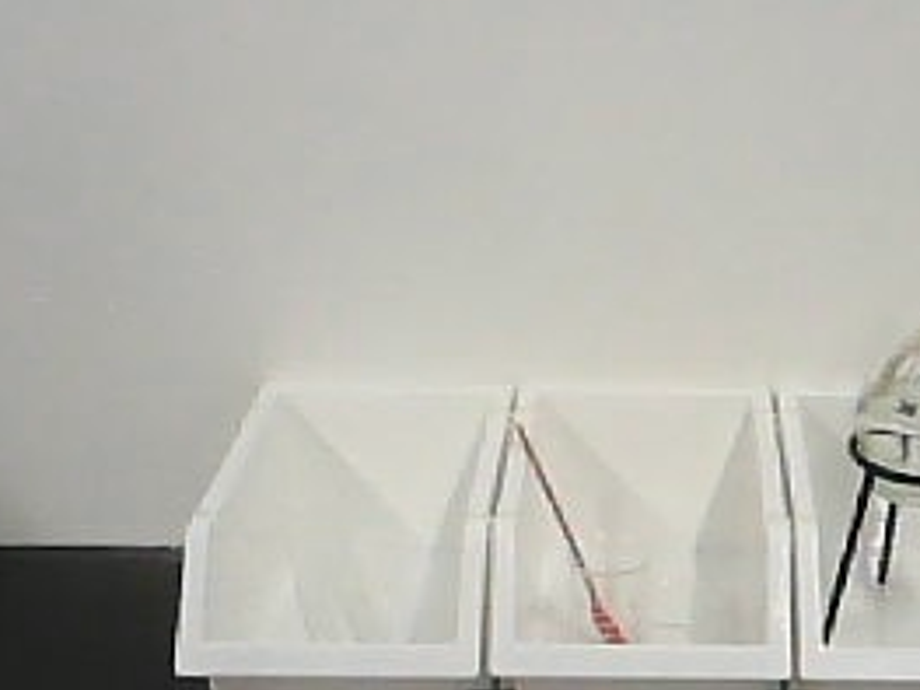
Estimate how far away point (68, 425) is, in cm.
107.2
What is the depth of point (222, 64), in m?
0.980
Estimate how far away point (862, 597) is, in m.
1.024
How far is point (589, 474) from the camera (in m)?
1.068
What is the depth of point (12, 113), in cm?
99.8
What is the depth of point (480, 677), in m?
0.877
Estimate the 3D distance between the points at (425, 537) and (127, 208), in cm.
26.7
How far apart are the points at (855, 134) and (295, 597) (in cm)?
42.7
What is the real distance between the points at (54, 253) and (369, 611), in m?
0.285
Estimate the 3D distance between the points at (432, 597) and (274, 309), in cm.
19.7
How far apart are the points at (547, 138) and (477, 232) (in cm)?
7.1
